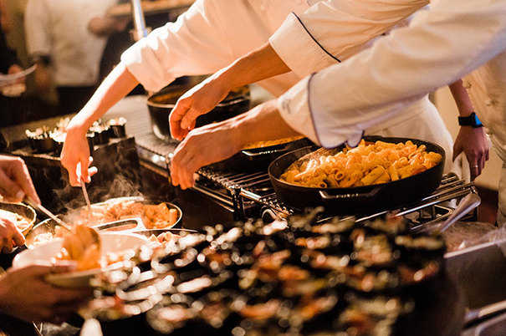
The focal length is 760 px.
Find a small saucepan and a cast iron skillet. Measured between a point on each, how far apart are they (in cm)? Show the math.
Small saucepan: pixel (214, 115), depth ~ 189.1 cm
Cast iron skillet: pixel (357, 193), depth ~ 127.1 cm
Offset across the image ~ 32.3 cm
Depth offset = 189.1 - 127.1 = 62.0 cm
Total distance = sqrt(offset across the image**2 + depth offset**2) = sqrt(32.3**2 + 62.0**2) = 69.9 cm
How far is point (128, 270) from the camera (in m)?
1.089
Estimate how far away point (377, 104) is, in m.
1.190
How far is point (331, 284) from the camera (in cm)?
97.8
